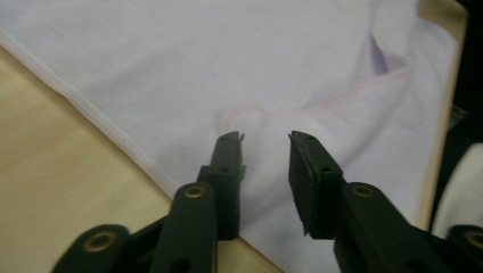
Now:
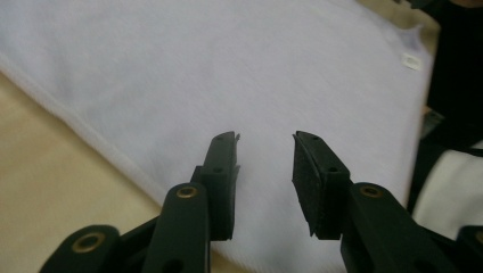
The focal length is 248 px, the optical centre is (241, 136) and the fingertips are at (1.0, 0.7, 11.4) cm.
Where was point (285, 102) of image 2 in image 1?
[298, 87]
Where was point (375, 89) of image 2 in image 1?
[395, 76]
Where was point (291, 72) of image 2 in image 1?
[303, 55]
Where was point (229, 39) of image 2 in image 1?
[239, 22]
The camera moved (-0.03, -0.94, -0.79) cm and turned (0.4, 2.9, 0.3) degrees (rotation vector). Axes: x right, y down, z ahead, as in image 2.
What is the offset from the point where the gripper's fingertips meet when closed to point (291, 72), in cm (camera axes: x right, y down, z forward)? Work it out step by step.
Match in image 1: (303, 55)
Lens distortion: small
Without the rotation = (303, 55) rotated by (-0.4, -2.9, -0.3) degrees = (289, 58)
Disparity in y = 58 - 72 = -14 px
Pixels from centre = 58 - 136 = -78 px
Depth = (focal length * move down - pixels from centre * move ahead) / disparity = (248 * (-0.94) - (-78) * (-0.79)) / (-14) = (-233.12 - 61.62) / (-14) = -294.74 / (-14) = 21.1 cm
Right of the camera = (x - centre x) * depth / focal length = (291 - 241) * 21.1 / 248 = 4.3 cm
Down from the camera = (y - centre y) * depth / focal length = (72 - 136) * 21.1 / 248 = -5.4 cm
From the fingertips = (right, down, depth) - fingertips = (4.3, -5.4, 21.1) - (1.0, 0.7, 11.4) = (3.3, -6.1, 9.7) cm
Between the fingers? no
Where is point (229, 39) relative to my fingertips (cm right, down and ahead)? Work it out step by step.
Match in image 1: (239, 22)
Lens distortion: small
Without the rotation = (239, 22) rotated by (-0.4, -2.9, -0.3) degrees = (226, 24)
Disparity in y = 24 - 39 = -15 px
Pixels from centre = 24 - 136 = -112 px
Depth = (focal length * move down - pixels from centre * move ahead) / disparity = (248 * (-0.94) - (-112) * (-0.79)) / (-15) = (-233.12 - 88.48) / (-15) = -321.6 / (-15) = 21.4 cm
Right of the camera = (x - centre x) * depth / focal length = (229 - 241) * 21.4 / 248 = -1.0 cm
Down from the camera = (y - centre y) * depth / focal length = (39 - 136) * 21.4 / 248 = -8.4 cm
From the fingertips = (right, down, depth) - fingertips = (-1.0, -8.4, 21.4) - (1.0, 0.7, 11.4) = (-2.0, -9.1, 10.0) cm
Between the fingers? no
